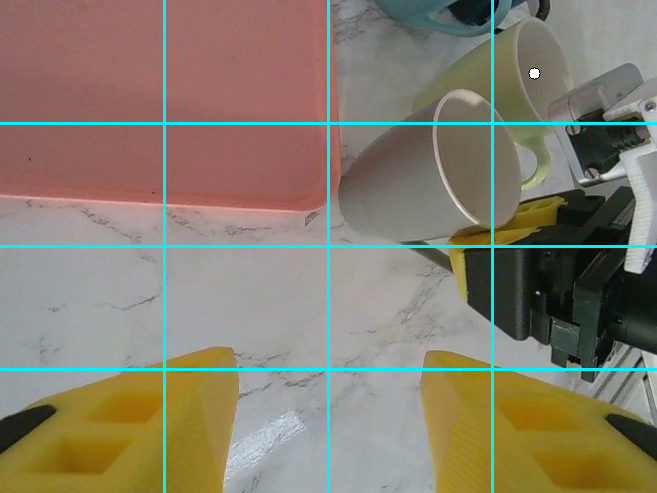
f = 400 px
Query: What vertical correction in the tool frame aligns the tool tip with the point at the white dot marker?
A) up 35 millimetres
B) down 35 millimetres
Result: A)
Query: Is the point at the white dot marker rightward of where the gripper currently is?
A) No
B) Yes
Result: B)
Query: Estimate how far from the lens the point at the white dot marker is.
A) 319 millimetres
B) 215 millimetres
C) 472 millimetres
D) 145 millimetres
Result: A)
